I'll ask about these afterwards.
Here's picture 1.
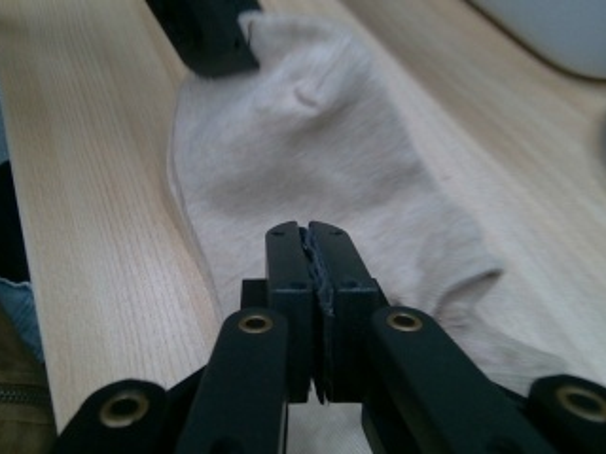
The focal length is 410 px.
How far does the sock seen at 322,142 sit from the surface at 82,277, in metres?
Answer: roughly 0.104 metres
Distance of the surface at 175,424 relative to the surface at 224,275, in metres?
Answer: roughly 0.088 metres
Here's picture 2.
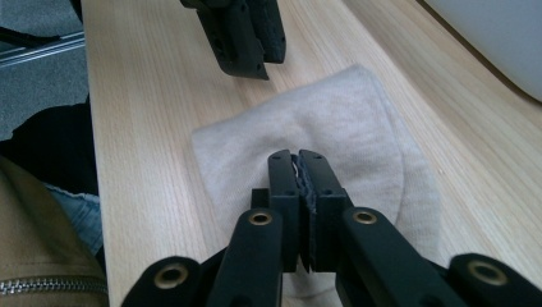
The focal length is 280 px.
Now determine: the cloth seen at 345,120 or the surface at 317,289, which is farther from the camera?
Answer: the cloth seen at 345,120
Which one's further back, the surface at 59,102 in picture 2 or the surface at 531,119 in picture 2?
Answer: the surface at 59,102 in picture 2
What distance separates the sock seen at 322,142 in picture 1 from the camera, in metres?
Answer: roughly 0.130 metres
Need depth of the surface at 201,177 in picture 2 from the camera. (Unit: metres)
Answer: roughly 0.139 metres
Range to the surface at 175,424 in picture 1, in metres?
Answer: roughly 0.052 metres
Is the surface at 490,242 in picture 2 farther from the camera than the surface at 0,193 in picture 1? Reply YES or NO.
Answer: NO
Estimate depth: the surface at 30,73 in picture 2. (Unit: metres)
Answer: roughly 1.063 metres
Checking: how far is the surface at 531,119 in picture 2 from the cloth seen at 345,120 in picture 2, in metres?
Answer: roughly 0.097 metres
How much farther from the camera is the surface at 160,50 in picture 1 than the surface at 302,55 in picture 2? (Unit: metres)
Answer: 0.031 metres
